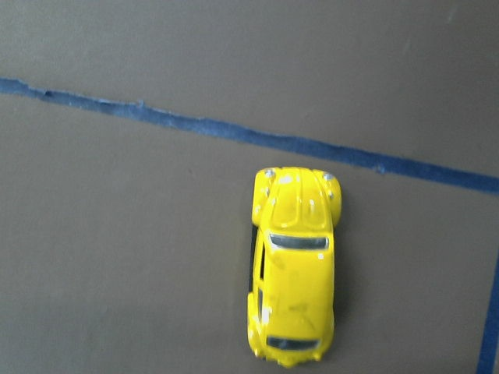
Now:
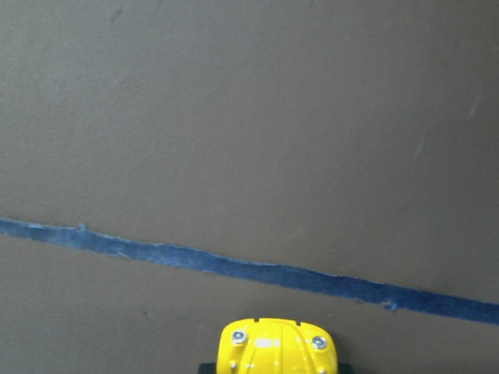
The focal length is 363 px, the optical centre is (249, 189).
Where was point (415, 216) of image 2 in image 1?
[403, 101]
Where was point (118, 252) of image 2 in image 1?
[169, 124]
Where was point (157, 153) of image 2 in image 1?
[200, 46]
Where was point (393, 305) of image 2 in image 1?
[382, 169]
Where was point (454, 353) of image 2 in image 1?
[428, 207]
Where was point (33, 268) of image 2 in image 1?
[102, 134]
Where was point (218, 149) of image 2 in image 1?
[249, 44]
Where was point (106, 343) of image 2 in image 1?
[160, 193]
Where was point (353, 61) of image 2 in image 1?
out of view
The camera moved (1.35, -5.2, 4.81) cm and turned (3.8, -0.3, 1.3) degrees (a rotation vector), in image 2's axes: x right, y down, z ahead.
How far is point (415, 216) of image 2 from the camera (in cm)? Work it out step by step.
In image 1: (403, 101)
Lens distortion: small
Without the rotation = (403, 101) rotated by (-3.8, 0.3, -1.3) degrees = (401, 123)
Parallax in y = 123 − 216 = -93 px
Pixels from centre = 123 − 189 = -66 px
Depth = (focal length × move down − pixels from centre × move ahead) / parallax = (363 × (-5.2) − (-66) × 4.81) / (-93) = (-1887.6 − (-317.46)) / (-93) = -1570.14 / (-93) = 16.9 cm
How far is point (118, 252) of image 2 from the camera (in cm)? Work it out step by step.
In image 1: (169, 124)
Lens distortion: small
Without the rotation = (169, 124) rotated by (-3.8, 0.3, -1.3) degrees = (171, 150)
Parallax in y = 150 − 252 = -102 px
Pixels from centre = 150 − 189 = -39 px
Depth = (focal length × move down − pixels from centre × move ahead) / parallax = (363 × (-5.2) − (-39) × 4.81) / (-102) = (-1887.6 − (-187.59)) / (-102) = -1700.01 / (-102) = 16.7 cm
